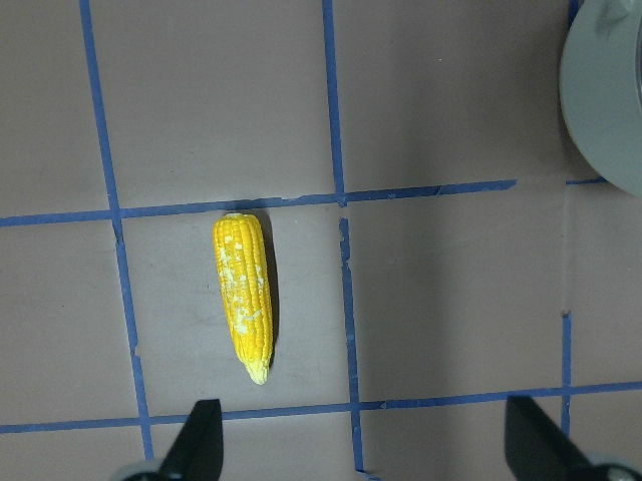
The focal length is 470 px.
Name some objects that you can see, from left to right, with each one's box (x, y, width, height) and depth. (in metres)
- yellow corn cob: [213, 213, 60, 172]; 0.445 m
- light green round object: [560, 0, 82, 196]; 0.414 m

